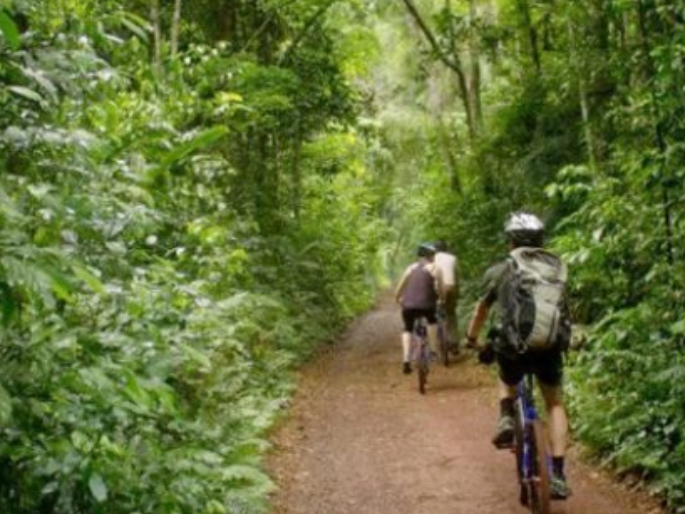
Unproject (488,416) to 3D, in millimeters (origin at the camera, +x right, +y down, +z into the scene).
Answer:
(1865, 2064, 11090)

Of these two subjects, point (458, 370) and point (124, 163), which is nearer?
point (124, 163)

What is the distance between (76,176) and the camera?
4481 mm

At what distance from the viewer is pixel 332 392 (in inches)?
537

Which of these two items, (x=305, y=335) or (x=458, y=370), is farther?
(x=305, y=335)

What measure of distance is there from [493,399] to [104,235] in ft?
27.4

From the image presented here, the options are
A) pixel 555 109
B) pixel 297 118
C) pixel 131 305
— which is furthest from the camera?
pixel 297 118

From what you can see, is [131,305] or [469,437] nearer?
[131,305]

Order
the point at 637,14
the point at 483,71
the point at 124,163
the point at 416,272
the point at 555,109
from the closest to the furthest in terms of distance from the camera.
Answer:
the point at 124,163 < the point at 637,14 < the point at 416,272 < the point at 555,109 < the point at 483,71

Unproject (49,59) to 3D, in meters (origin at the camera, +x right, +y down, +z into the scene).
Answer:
(-1.39, -0.93, 3.94)

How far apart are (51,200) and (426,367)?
32.2 ft

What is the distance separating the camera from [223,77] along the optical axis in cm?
1387

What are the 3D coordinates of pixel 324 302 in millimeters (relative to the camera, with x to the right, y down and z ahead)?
(-499, 1162, 21613)

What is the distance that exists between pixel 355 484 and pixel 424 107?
75.2ft

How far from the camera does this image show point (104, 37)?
471 cm

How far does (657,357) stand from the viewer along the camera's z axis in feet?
28.0

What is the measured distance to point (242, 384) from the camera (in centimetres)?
1039

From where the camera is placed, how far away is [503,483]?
8.25 meters

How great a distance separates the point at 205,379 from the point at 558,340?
3698 mm

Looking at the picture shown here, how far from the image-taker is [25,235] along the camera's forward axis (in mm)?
3164

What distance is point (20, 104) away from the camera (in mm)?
4017

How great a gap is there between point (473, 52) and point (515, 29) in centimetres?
200

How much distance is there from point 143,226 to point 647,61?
300 inches
